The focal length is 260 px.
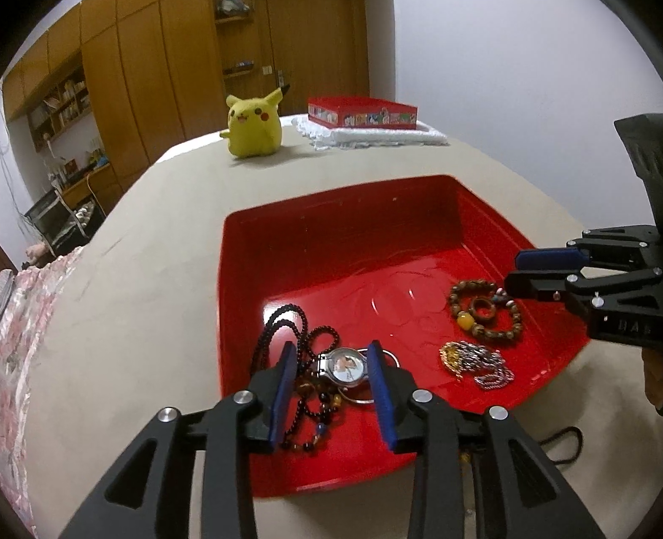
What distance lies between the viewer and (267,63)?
69.66 inches

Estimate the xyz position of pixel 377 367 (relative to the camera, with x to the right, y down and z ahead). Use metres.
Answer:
(0.019, 0.039, 0.098)

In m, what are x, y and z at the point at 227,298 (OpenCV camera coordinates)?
(-0.073, 0.020, 0.172)

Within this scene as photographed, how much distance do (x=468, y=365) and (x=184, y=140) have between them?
7.084 feet

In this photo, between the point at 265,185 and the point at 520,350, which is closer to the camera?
the point at 520,350

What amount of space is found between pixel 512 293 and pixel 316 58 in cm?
267.7

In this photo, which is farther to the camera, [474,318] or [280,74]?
[280,74]

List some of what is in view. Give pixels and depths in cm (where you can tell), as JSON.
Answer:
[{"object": "silver chain", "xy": [478, 363]}, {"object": "small red box", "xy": [360, 111], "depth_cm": 53.8}, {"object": "yellow Pikachu plush", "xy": [253, 123], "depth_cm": 46.2}, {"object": "folded white cloth", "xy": [373, 137], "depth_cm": 53.3}, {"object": "black bead necklace", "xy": [284, 323]}, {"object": "red tray", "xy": [343, 230], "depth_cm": 27.3}]

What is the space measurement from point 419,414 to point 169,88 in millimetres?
2165

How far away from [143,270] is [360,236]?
28.7 centimetres

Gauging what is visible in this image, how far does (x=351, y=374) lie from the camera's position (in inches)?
6.46

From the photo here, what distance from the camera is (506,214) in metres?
0.329

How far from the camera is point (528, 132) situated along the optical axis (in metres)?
0.764

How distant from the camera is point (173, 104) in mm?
1347

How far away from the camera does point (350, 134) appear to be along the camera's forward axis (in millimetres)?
520

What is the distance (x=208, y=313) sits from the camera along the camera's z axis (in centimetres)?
22.8

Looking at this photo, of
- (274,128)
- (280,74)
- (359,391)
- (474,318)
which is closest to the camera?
(359,391)

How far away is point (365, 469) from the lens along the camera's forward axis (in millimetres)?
129
